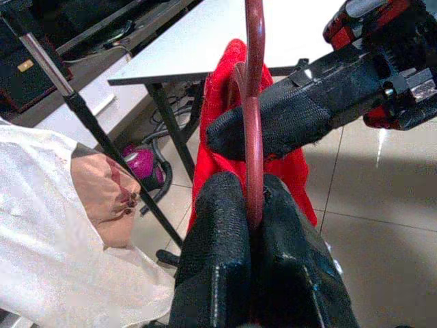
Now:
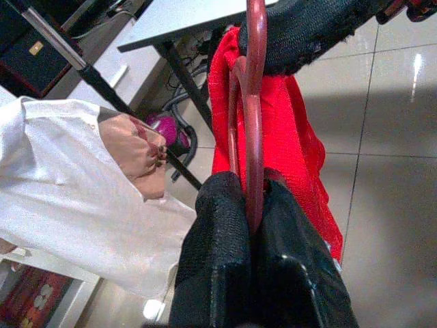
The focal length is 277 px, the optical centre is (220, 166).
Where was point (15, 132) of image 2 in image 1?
out of view
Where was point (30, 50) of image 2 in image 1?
[19, 67]
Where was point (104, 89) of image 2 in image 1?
[86, 117]
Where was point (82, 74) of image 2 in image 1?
[67, 100]
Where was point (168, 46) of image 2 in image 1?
[157, 87]
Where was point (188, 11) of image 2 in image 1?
[181, 60]
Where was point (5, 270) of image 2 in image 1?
out of view
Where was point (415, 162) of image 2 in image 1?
[375, 226]
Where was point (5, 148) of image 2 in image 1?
out of view
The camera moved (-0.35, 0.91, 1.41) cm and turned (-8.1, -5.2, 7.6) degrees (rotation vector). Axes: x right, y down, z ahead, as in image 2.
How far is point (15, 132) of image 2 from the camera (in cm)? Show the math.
Match in image 1: out of view, so can't triangulate
Estimated depth ≈ 35.0 cm
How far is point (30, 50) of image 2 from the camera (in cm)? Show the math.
Match in image 1: (19, 67)
Lens distortion: small
With the camera's turn undone = (19, 67) rotated by (8.1, 5.2, -7.6) degrees = (32, 55)
Parallax in y = 55 - 50 = 5 px, too small to triangulate
Estimated depth ≈ 86.7 cm
